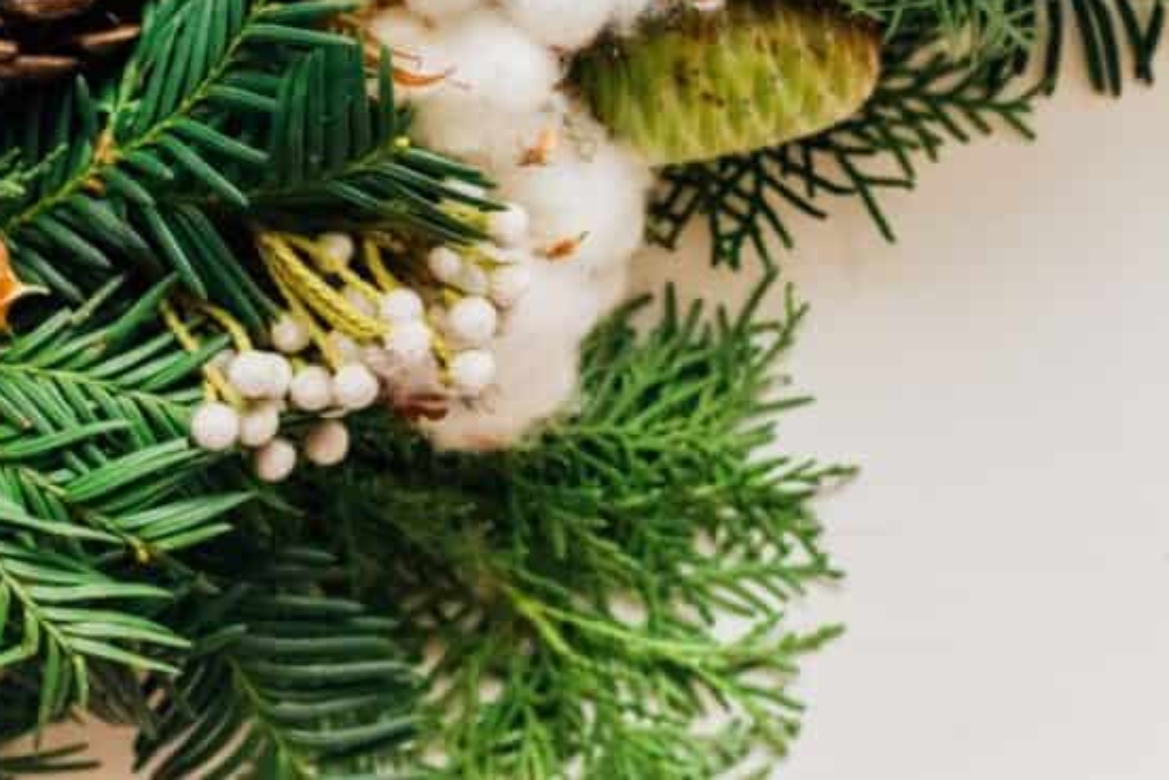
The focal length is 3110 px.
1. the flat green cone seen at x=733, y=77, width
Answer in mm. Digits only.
27
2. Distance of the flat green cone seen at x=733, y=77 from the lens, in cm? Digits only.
57.9
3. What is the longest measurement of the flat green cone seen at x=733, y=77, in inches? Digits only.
2.2
